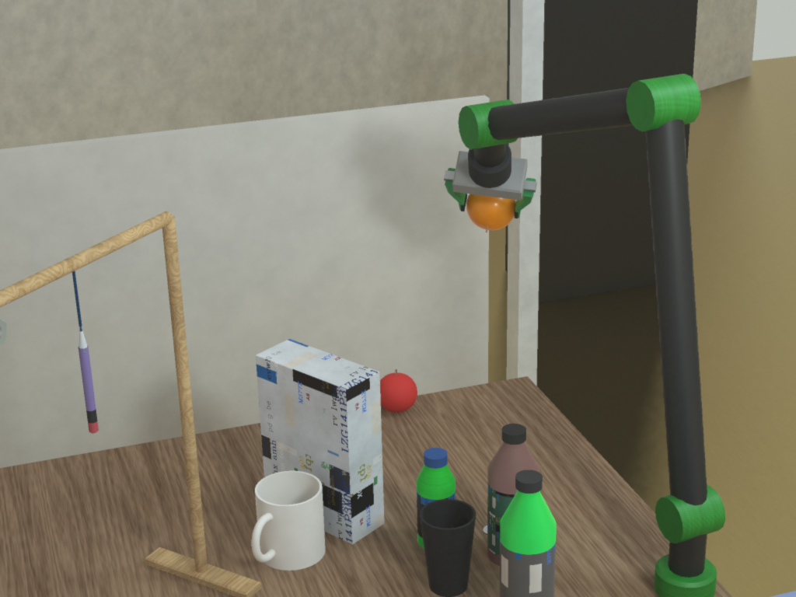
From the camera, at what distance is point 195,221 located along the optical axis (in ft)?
6.996

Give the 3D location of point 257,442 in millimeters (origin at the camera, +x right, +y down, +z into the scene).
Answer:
(-207, 213, 2020)

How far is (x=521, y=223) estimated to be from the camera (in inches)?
128.01

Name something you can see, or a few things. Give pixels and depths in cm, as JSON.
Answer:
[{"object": "pen", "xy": [88, 383], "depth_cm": 144.9}, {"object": "cup", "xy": [448, 545], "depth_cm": 162.4}]

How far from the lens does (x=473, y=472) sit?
6.329ft

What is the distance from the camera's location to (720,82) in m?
6.579

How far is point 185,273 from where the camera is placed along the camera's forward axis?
85.03 inches

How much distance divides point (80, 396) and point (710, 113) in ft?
14.747

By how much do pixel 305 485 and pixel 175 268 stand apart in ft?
1.236

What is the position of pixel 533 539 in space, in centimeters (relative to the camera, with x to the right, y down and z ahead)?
(15.1, 26.8, 152.3)

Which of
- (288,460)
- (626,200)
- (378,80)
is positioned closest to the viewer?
(288,460)

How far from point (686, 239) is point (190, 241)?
2.928 feet

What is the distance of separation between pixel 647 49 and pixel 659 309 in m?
2.636

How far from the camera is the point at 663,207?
4.982 ft

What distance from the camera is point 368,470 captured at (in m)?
1.756

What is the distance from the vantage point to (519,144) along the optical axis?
317.9 cm

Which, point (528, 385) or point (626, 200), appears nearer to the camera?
point (528, 385)

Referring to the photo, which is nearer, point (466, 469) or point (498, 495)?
point (498, 495)
